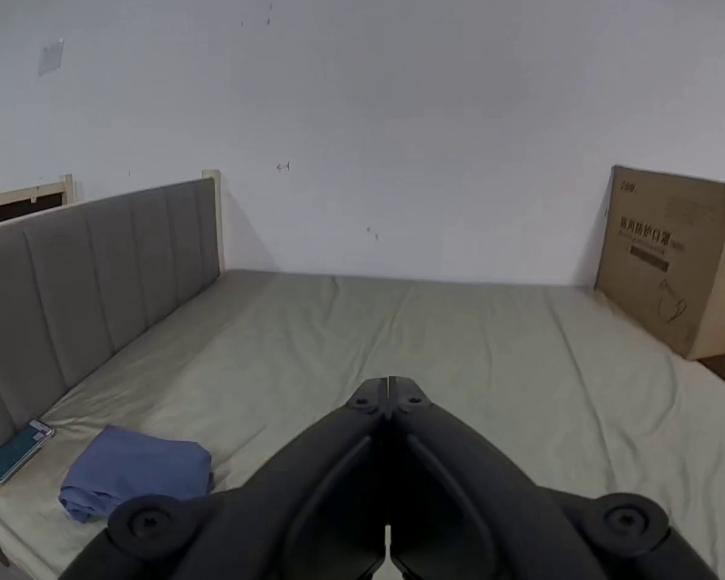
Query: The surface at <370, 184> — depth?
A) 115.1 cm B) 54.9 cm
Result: A
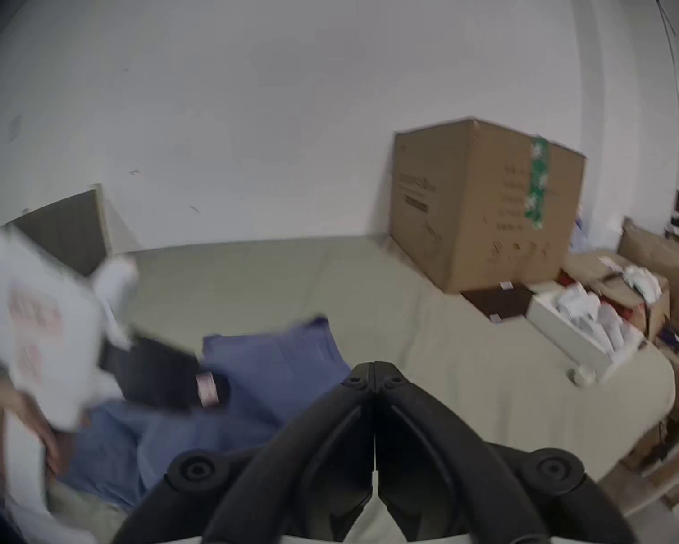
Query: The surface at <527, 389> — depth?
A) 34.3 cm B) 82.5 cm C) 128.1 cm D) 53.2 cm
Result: A
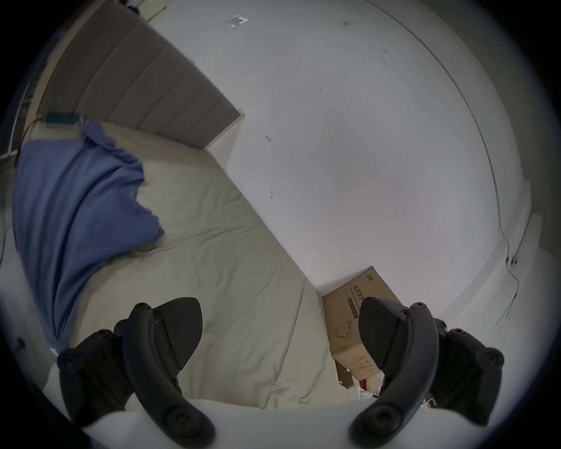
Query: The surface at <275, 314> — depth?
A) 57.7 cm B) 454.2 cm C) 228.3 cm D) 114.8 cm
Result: A
